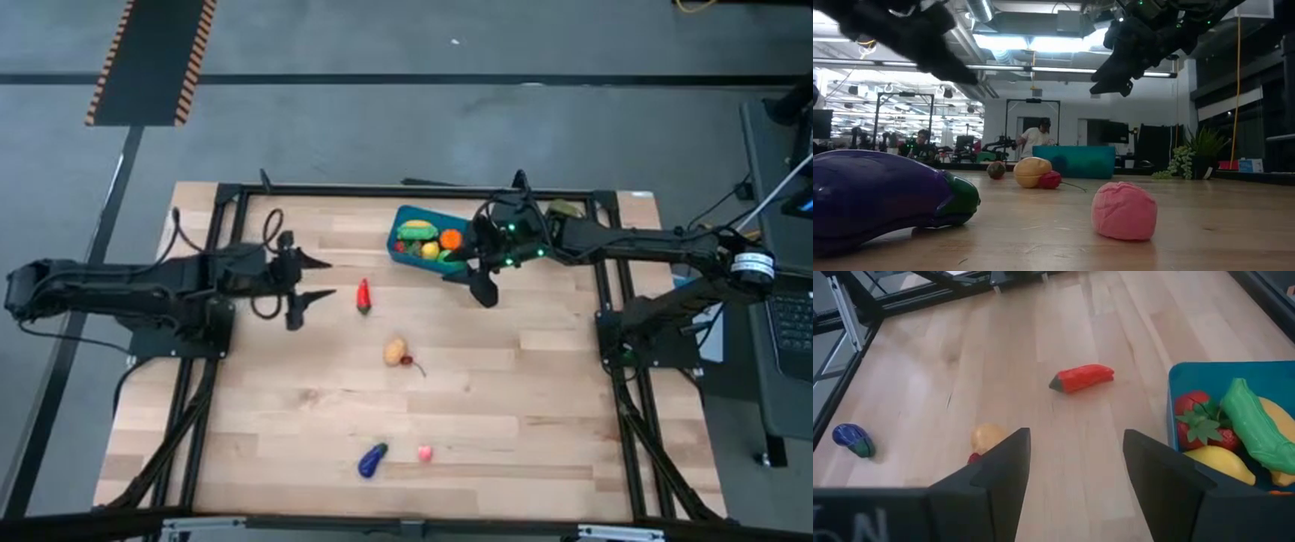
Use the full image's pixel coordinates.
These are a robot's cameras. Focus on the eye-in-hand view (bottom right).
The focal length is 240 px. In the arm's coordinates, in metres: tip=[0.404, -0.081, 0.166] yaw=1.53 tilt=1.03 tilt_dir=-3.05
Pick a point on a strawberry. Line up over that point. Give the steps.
Strawberry: pixel (1196, 408)
Spot straight below the gripper: (1099, 527)
Offset right in the image: about 0.111 m
Offset up in the image: about 0.097 m
Image right, in the arm's axes = (cos(yaw), sin(yaw)) = (cos(1.53), sin(1.53)) = (0.041, 0.999)
Image up, in the arm's axes = (-sin(yaw), cos(yaw)) = (-0.999, 0.041)
Move = offset right * image right + offset up * image up = 0.111 * (0.041, 0.999) + 0.097 * (-0.999, 0.041) = (-0.092, 0.115) m
Target = tip + move = (0.404, -0.081) + (-0.092, 0.115) = (0.312, 0.034) m
Length of the move = sqrt((-0.092)^2 + 0.115^2) = 0.147 m
Lined up before moving (within 0.02 m)? 0.147 >= 0.02, so no
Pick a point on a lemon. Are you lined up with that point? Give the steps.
Lemon: pixel (1217, 461)
Spot straight below the gripper: (1099, 527)
Offset right in the image: about 0.111 m
Offset up in the image: about 0.040 m
Image right, in the arm's axes = (cos(yaw), sin(yaw)) = (cos(1.53), sin(1.53)) = (0.041, 0.999)
Image up, in the arm's axes = (-sin(yaw), cos(yaw)) = (-0.999, 0.041)
Move = offset right * image right + offset up * image up = 0.111 * (0.041, 0.999) + 0.040 * (-0.999, 0.041) = (-0.035, 0.113) m
Target = tip + move = (0.404, -0.081) + (-0.035, 0.113) = (0.369, 0.032) m
Length of the move = sqrt((-0.035)^2 + 0.113^2) = 0.118 m
Lined up (within 0.02 m)? 0.118 >= 0.02, so no
